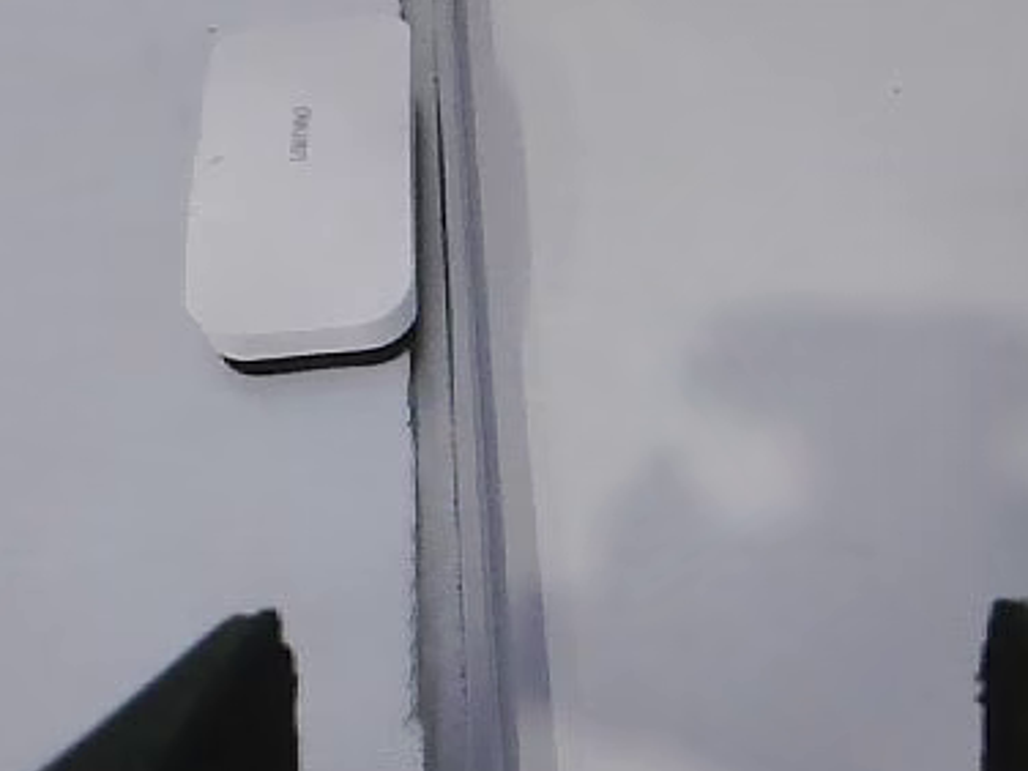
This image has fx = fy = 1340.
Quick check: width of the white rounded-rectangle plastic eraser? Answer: about 6.1 centimetres
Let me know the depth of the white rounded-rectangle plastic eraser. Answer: about 37.8 centimetres
